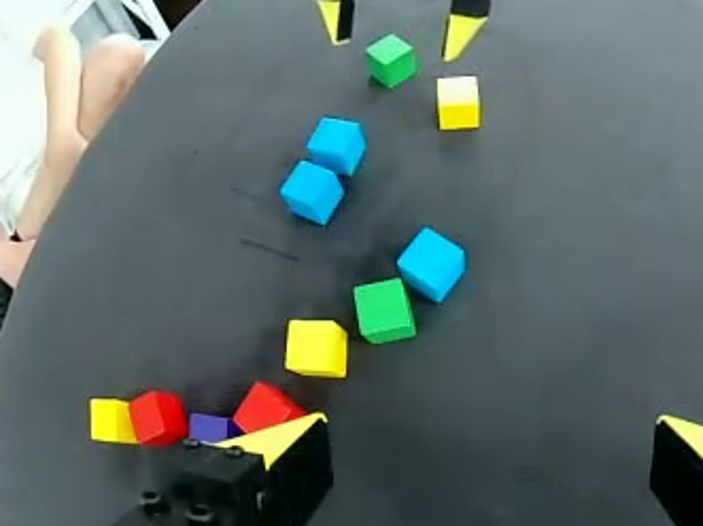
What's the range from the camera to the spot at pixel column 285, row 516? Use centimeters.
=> about 8.7cm
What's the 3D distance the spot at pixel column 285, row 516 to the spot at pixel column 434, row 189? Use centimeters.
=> about 26.6cm
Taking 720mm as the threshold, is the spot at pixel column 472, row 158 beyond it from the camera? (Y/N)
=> N
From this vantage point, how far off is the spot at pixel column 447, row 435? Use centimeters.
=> about 25.3cm
